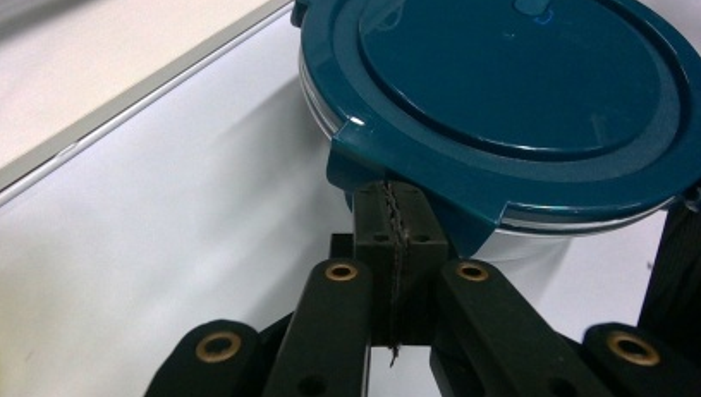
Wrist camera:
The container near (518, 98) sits 4.6 in from the camera.
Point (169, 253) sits 6.1 in from the camera.
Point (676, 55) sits 5.5 in from the camera.
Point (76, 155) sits 7.0 in from the camera.
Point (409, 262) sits 3.1 in from the camera.
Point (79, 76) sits 7.4 in from the camera.
